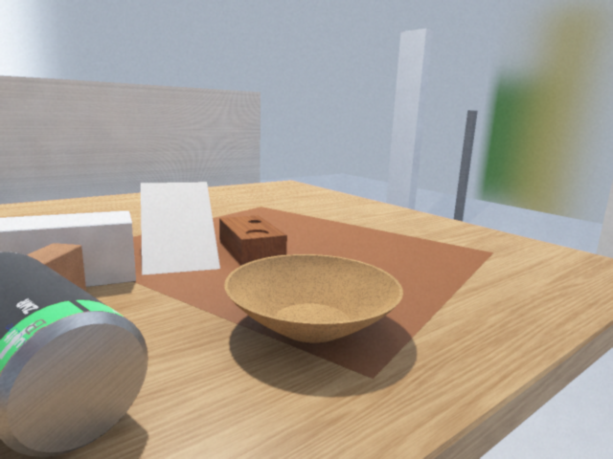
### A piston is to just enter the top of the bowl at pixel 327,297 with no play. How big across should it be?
approximately 5 in

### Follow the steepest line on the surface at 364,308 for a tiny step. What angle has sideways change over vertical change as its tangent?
approximately 51°

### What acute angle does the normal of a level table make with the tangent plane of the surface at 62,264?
approximately 0°

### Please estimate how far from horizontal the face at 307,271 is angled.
approximately 44°

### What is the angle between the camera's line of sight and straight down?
approximately 75°

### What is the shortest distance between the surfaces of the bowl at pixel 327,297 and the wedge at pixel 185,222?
approximately 3 in

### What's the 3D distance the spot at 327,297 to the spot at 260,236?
approximately 5 in

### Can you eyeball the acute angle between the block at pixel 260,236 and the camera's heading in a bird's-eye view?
approximately 26°

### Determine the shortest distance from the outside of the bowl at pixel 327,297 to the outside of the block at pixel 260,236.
approximately 3 in

